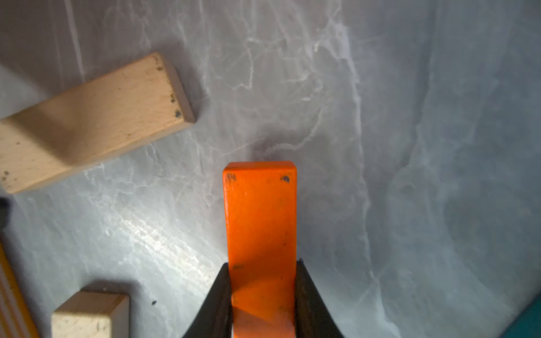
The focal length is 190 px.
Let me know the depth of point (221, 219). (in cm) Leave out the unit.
10.3
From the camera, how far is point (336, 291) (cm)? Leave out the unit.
11.0
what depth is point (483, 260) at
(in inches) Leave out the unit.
4.3
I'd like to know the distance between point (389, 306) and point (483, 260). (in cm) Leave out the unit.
5.9
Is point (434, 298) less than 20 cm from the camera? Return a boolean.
True
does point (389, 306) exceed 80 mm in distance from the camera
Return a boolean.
True
